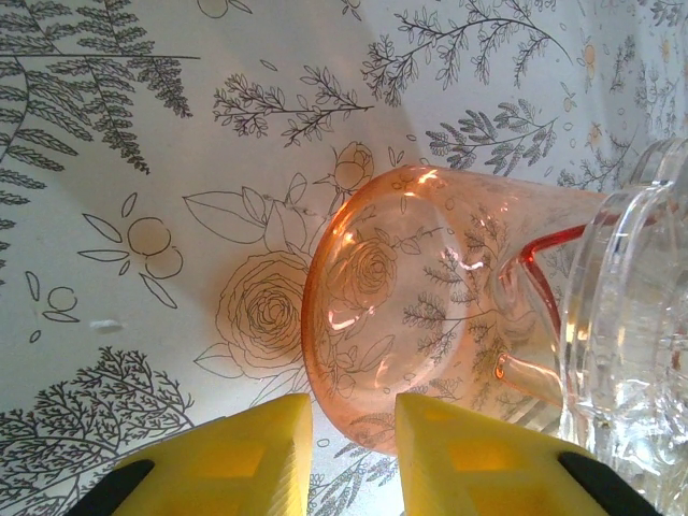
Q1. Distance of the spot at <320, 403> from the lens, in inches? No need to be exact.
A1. 6

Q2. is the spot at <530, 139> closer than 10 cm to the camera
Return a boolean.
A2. False

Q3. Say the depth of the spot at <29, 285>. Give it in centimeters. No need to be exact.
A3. 9

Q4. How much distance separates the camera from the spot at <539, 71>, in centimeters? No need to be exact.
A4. 22

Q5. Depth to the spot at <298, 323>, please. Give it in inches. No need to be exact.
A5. 6

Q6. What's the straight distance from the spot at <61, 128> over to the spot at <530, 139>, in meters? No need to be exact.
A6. 0.21

